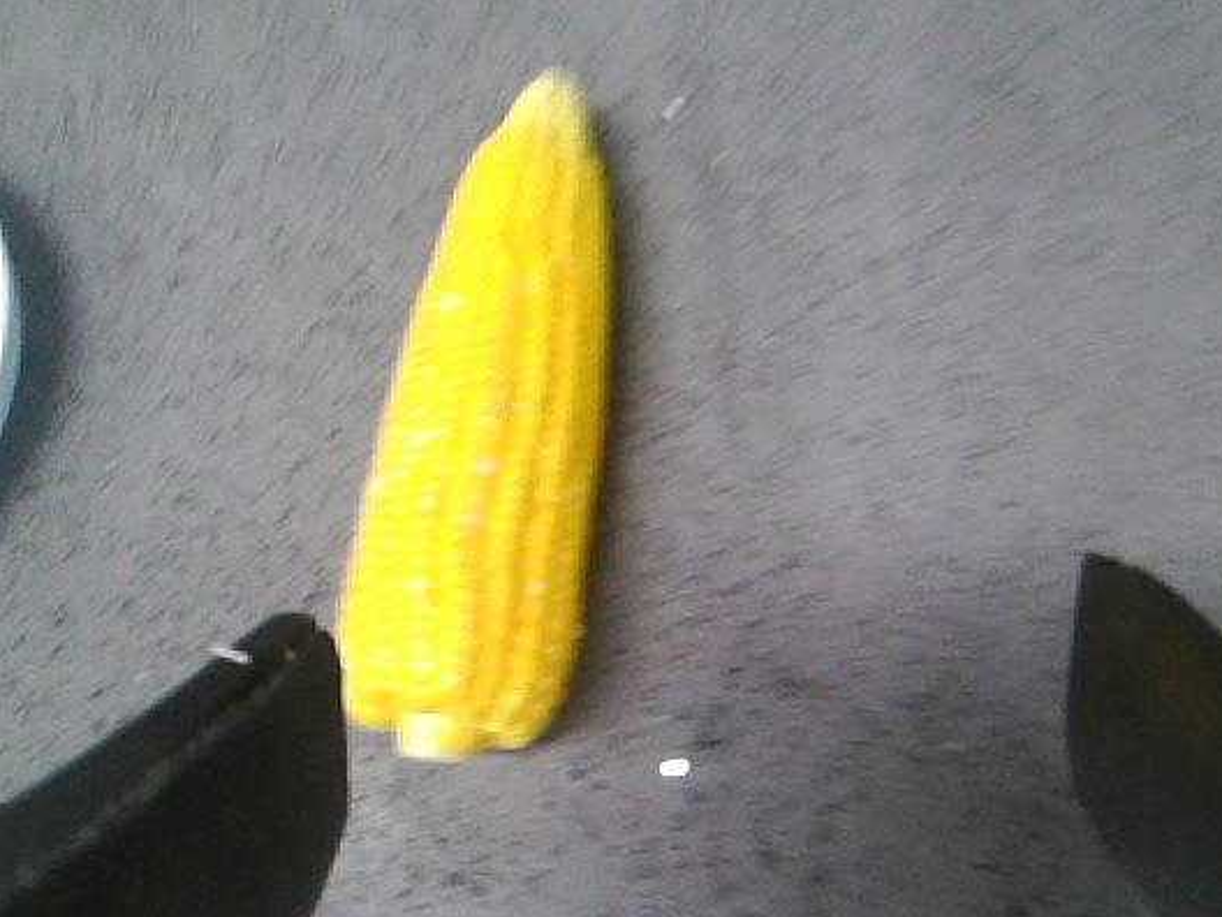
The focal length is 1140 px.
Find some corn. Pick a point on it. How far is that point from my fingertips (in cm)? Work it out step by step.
Where the fingertips would meet: pixel (721, 689), depth ~ 11.7 cm
Corn: pixel (464, 587), depth ~ 23.4 cm
Forward = object depth - fingertip depth = 23.4 - 11.7 = 11.7 cm
Right of the fingertips ~ -5.0 cm
Down from the fingertips ~ 1.1 cm
Straight-line distance = sqrt(forward**2 + right**2 + down**2) = sqrt(11.7**2 + (-5.0)**2 + 1.1**2) = 12.8 cm
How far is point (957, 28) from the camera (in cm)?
35.2
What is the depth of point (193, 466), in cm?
30.4
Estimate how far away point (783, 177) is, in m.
0.332
